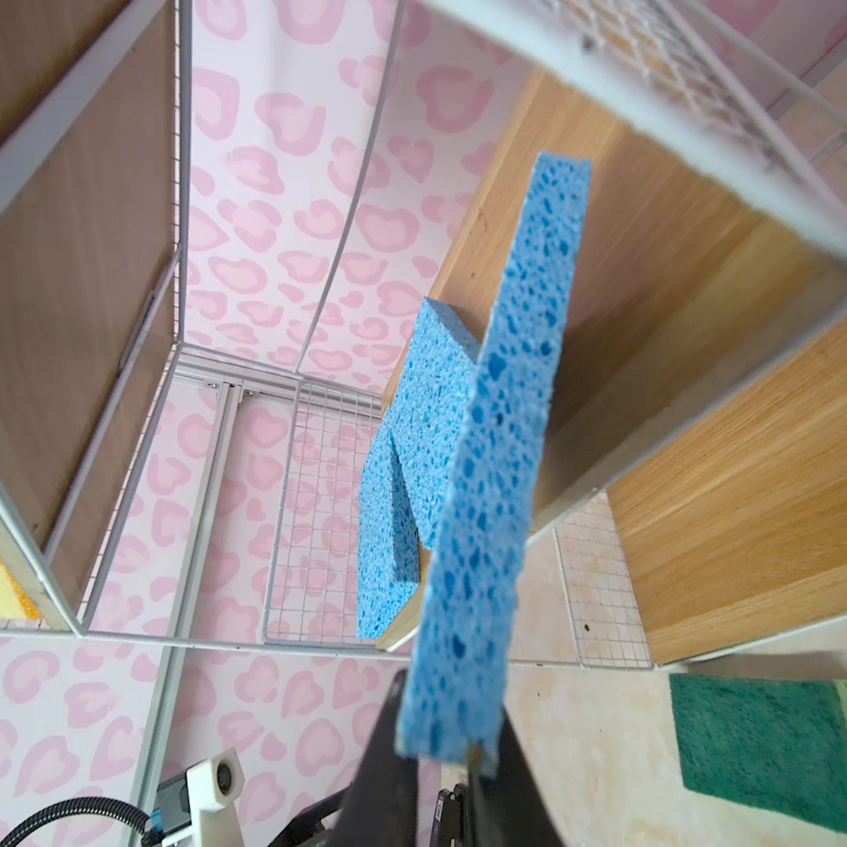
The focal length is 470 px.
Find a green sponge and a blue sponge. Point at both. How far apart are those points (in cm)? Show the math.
Green sponge: pixel (776, 745), depth ≈ 29.0 cm
Blue sponge: pixel (451, 716), depth ≈ 6.3 cm
Offset across the image ≈ 25.2 cm
Depth offset = 29.0 − 6.3 = 22.7 cm
Distance = √(offset across the image² + depth offset²) = √(25.2² + 22.7²) = 33.9 cm
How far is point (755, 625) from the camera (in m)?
0.32
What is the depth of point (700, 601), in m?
0.36
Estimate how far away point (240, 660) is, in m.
0.72
